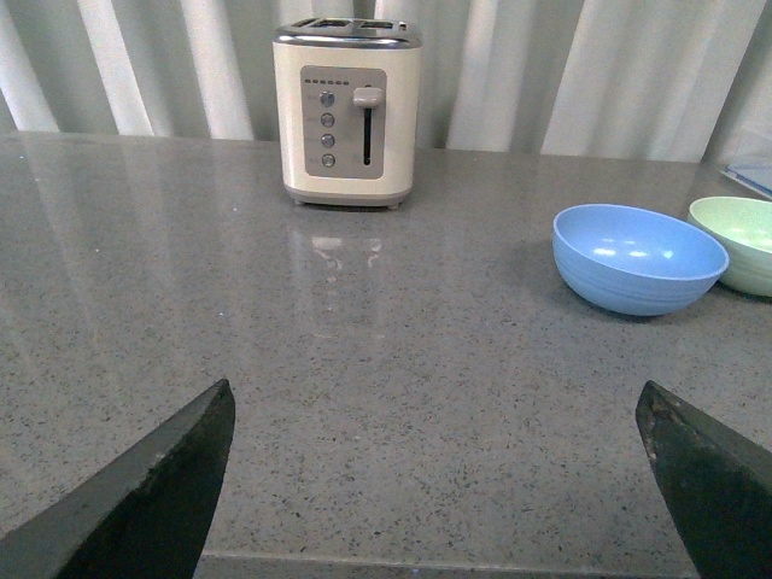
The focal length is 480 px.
Query: Along the approach direction, how far must the gripper still advance to reach the blue bowl @ (x=623, y=253)? Tell me briefly.
Result: Roughly 32.0 cm.
Query: How far must I translate sideways so my jaws align with the blue bowl @ (x=623, y=253)? Tell me briefly.
Result: 20.8 cm right or so.
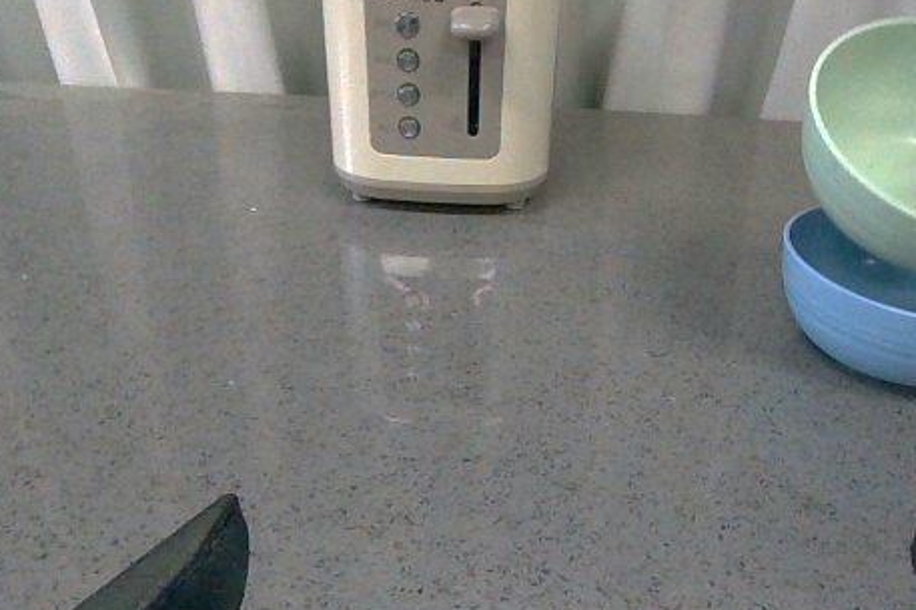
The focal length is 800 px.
Query: Along the approach direction, how far must the gripper still advance to reach the blue bowl @ (x=902, y=326)? Tell me briefly.
Result: Roughly 22.3 cm.
Query: How far must I translate sideways so my jaws align with the blue bowl @ (x=902, y=326)? Tell me briefly.
Result: 16.4 cm right or so.
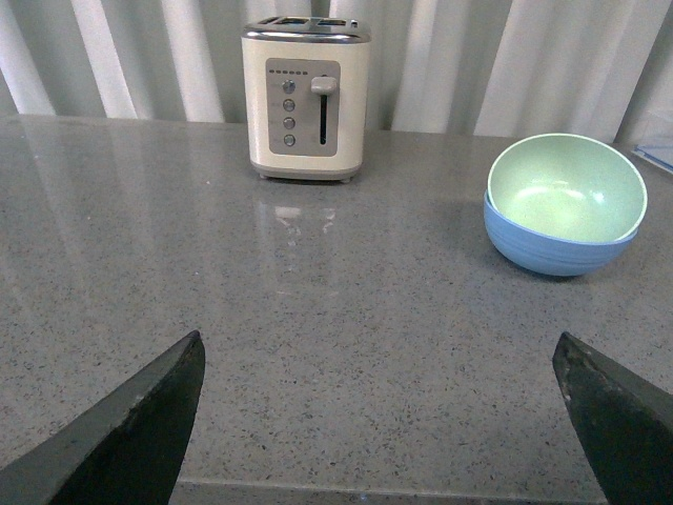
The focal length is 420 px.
Query: Along the approach direction, how far must the gripper still advance to reach the blue bowl @ (x=536, y=251)? Tell me briefly.
Result: Roughly 23.0 cm.
Query: How far must I translate sideways so my jaws align with the blue bowl @ (x=536, y=251)? Tell me briefly.
Result: 16.1 cm right or so.
